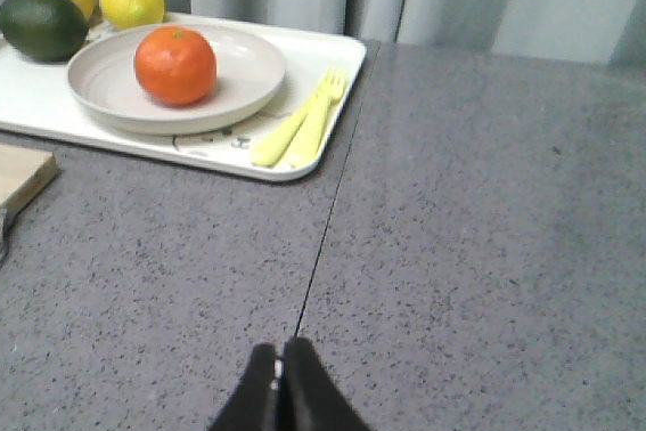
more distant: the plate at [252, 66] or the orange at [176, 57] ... The plate
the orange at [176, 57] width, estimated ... 69 mm
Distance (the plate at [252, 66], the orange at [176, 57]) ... 127 mm
